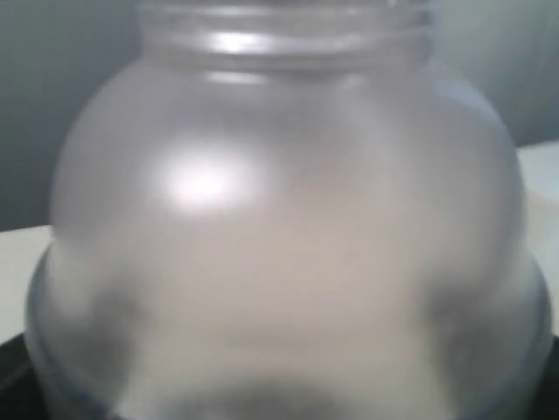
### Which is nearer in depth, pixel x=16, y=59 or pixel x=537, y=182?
pixel x=16, y=59

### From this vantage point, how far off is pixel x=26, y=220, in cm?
84.4

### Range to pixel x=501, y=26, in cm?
103.4

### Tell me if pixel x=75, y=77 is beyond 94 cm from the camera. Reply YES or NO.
NO

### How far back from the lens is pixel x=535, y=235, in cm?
66.3

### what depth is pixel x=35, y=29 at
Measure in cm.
69.0

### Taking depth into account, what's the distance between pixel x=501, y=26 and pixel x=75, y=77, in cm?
94.7

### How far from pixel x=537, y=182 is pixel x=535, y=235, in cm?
19.3

